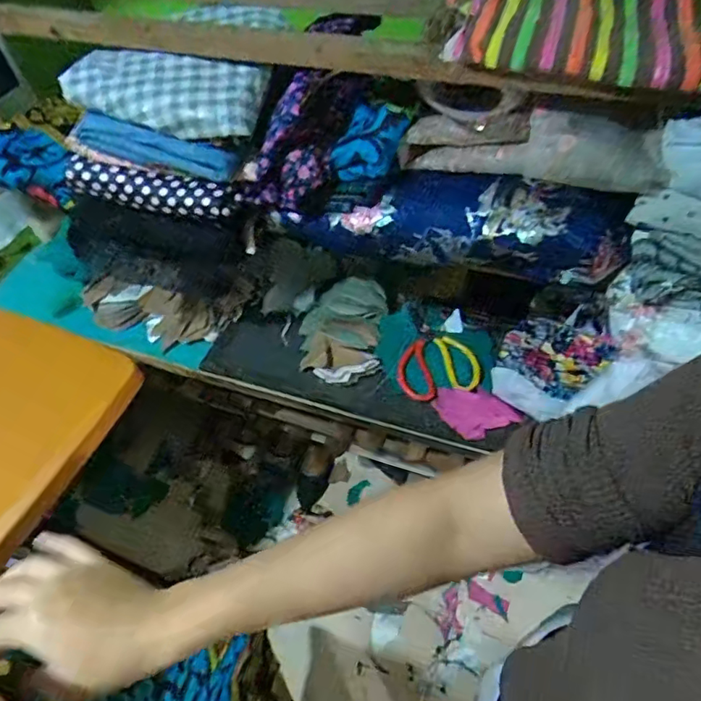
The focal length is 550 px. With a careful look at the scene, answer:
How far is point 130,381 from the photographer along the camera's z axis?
2.829 ft

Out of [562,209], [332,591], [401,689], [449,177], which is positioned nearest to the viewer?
[332,591]

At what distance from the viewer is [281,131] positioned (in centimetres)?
60.0

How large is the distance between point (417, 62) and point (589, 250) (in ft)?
0.880

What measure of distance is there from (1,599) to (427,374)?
0.612 m

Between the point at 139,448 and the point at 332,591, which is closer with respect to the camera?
the point at 332,591

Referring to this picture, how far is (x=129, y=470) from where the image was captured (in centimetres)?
137.9

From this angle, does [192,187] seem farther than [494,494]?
Yes

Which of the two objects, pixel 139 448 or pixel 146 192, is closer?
pixel 146 192

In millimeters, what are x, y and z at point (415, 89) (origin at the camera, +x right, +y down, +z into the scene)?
(69, -277, 588)

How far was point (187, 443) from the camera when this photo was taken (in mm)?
1381

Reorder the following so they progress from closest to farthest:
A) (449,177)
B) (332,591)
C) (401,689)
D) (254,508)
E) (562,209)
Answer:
(332,591) < (562,209) < (449,177) < (401,689) < (254,508)

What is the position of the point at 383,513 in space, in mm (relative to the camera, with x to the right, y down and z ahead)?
(22, 108, 369)

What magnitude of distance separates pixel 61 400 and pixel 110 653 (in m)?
0.625

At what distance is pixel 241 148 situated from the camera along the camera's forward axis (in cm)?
64.2

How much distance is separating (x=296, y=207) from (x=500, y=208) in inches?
9.44

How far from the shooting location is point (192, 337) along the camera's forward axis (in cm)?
95.3

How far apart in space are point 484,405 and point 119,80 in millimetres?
626

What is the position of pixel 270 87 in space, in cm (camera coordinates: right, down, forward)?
(-9.2, -30.1, 63.4)

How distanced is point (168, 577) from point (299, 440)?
45.4 centimetres

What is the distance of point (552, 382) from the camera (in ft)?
2.568

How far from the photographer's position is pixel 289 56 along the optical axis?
645 millimetres

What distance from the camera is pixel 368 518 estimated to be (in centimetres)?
37.1
